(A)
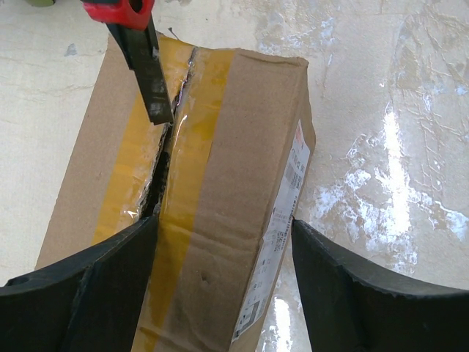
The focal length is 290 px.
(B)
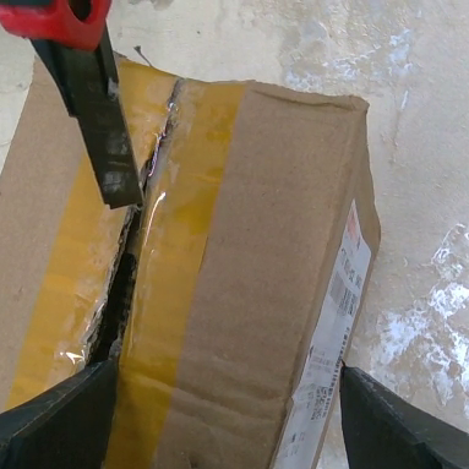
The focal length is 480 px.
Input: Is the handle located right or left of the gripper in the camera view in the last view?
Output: left
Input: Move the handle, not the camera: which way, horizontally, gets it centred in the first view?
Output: right
